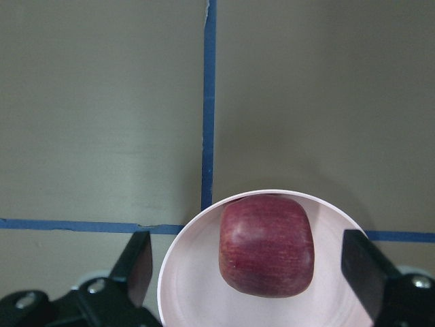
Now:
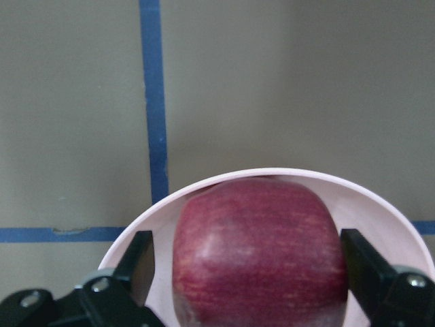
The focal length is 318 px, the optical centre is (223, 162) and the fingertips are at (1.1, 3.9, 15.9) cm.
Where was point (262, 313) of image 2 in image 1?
[267, 261]
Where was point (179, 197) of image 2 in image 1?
[220, 204]
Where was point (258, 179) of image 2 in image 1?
[268, 195]
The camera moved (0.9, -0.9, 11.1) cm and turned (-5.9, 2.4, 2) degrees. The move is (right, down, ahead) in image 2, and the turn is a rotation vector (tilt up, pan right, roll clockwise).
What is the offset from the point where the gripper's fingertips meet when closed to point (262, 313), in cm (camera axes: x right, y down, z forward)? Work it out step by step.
Same point in image 1: (267, 261)
Lens distortion: small
With the camera's turn undone = (267, 261) rotated by (5.9, -2.4, -2) degrees = (255, 224)
Disparity in y = 224 - 313 = -89 px
Pixels from centre = 224 - 162 = 62 px
Depth = (focal length * move down - pixels from centre * move ahead) / disparity = (318 * (-0.9) - 62 * 11.1) / (-89) = (-286.2 - 688.2) / (-89) = -974.4 / (-89) = 10.9 cm
Right of the camera = (x - centre x) * depth / focal length = (262 - 223) * 10.9 / 318 = 1.3 cm
Down from the camera = (y - centre y) * depth / focal length = (313 - 162) * 10.9 / 318 = 5.2 cm
From the fingertips = (right, down, depth) - fingertips = (1.3, 5.2, 10.9) - (1.1, 3.9, 15.9) = (0.2, 1.3, -5.0) cm
Would closing now pinch that exact spot? no
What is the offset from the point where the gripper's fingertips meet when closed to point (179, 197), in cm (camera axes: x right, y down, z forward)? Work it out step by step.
Same point in image 1: (220, 204)
Lens distortion: small
With the camera's turn undone = (220, 204) rotated by (5.9, -2.4, -2) degrees = (208, 171)
Disparity in x = 208 - 179 = 29 px
Pixels from centre = 208 - 223 = -15 px
Depth = (focal length * move right - pixels from centre * move ahead) / disparity = (318 * 0.9 - (-15) * 11.1) / 29 = (286.2 - (-166.5)) / 29 = 452.7 / 29 = 15.6 cm
Right of the camera = (x - centre x) * depth / focal length = (179 - 223) * 15.6 / 318 = -2.2 cm
Down from the camera = (y - centre y) * depth / focal length = (197 - 162) * 15.6 / 318 = 1.7 cm
From the fingertips = (right, down, depth) - fingertips = (-2.2, 1.7, 15.6) - (1.1, 3.9, 15.9) = (-3.3, -2.2, -0.3) cm
Would closing now pinch that exact spot? no
